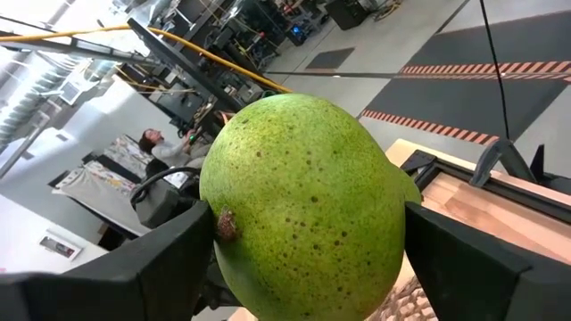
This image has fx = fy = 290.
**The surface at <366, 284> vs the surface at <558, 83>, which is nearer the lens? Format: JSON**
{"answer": "surface at <366, 284>"}

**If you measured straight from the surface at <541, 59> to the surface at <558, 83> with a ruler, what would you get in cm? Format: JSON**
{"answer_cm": 25.0}

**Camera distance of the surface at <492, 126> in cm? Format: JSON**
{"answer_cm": 148.6}

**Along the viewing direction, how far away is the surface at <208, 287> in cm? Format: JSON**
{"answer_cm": 33.6}

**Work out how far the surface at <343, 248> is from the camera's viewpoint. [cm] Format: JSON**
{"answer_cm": 8.4}

